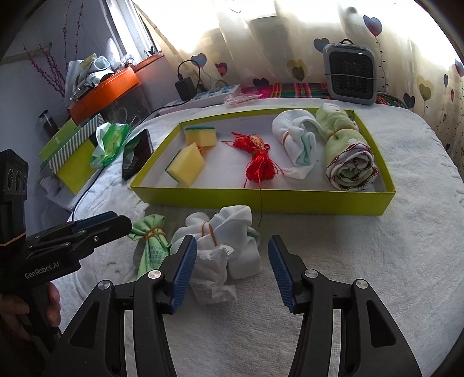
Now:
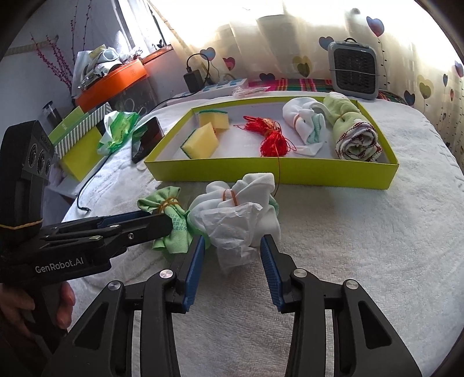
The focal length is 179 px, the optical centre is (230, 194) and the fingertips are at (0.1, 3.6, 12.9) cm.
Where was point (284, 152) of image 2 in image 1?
[271, 175]
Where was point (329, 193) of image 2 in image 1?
[317, 222]
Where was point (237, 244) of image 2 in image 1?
[208, 286]
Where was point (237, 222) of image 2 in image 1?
[208, 264]
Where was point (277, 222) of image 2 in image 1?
[257, 254]
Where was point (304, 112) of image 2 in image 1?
[293, 130]
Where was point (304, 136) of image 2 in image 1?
[294, 157]
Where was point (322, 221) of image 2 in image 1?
[306, 255]
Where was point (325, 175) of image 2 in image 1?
[312, 204]
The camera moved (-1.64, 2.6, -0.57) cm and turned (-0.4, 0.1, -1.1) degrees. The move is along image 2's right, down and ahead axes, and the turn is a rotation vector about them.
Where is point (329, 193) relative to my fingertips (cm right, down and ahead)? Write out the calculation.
Same point in image 1: (317, 222)
Lens distortion: too large to triangulate
Depth by eye ≈ 14.8 cm
Right of the camera ≈ 9.1 cm
Down from the camera ≈ -0.1 cm
From the fingertips = (right, down, depth) - fingertips = (9.1, -0.1, 14.8) - (0.1, 3.6, 12.9) = (9.0, -3.7, 1.9) cm
Would the fingertips close on that exact spot? no
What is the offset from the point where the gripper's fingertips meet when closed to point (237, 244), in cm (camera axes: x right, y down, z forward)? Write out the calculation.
Same point in image 1: (208, 286)
Lens distortion: too large to triangulate
Depth by eye ≈ 11.0 cm
Right of the camera = (x - centre x) × depth / focal length = (237 - 230) × 11.0 / 179 = 0.4 cm
Down from the camera = (y - centre y) × depth / focal length = (244 - 194) × 11.0 / 179 = 3.1 cm
From the fingertips = (right, down, depth) - fingertips = (0.4, 3.1, 11.0) - (0.1, 3.6, 12.9) = (0.3, -0.5, -1.9) cm
Would the fingertips close on that exact spot? yes
